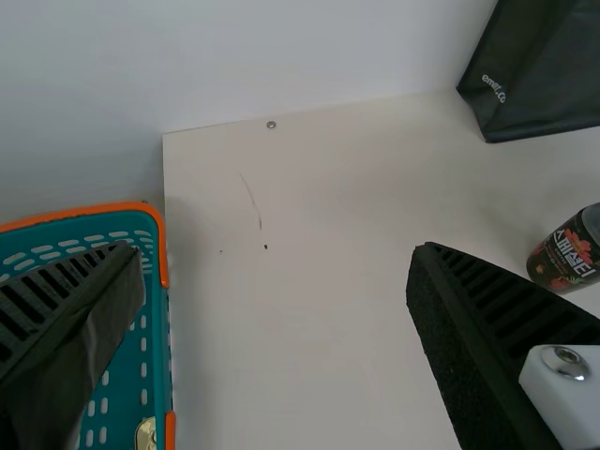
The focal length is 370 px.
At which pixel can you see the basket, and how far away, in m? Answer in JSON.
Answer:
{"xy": [83, 216], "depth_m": 0.457}

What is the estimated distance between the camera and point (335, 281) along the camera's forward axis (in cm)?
45.5

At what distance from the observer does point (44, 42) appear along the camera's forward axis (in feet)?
1.341

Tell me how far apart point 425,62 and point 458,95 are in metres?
0.094

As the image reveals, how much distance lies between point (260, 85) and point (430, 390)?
0.448m

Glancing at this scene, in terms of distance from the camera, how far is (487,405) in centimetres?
6.8

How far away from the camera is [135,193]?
2.192ft

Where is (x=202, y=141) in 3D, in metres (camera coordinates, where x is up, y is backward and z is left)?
(0.120, -0.560, 0.150)

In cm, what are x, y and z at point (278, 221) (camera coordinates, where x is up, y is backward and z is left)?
(-0.3, -49.5, 2.9)

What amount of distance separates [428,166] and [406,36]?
18.5 cm

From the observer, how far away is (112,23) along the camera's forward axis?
407 mm

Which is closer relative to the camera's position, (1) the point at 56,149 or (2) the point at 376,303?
(2) the point at 376,303

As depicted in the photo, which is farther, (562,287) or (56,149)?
(56,149)

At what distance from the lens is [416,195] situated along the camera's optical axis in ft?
1.684

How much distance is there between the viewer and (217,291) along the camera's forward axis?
1.478 ft

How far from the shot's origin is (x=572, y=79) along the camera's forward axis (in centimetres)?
47.7

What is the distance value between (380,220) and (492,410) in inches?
17.19

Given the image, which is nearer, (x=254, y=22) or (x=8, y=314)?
(x=8, y=314)
